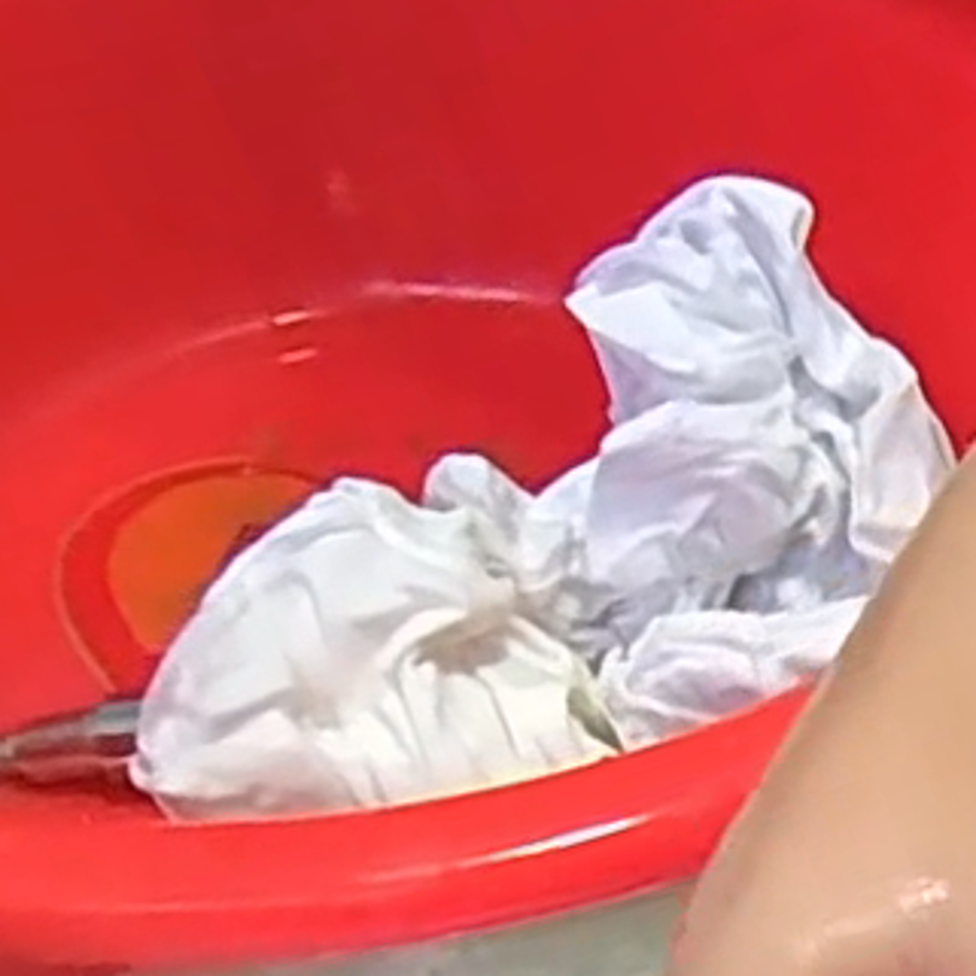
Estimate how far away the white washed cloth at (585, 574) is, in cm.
46.3
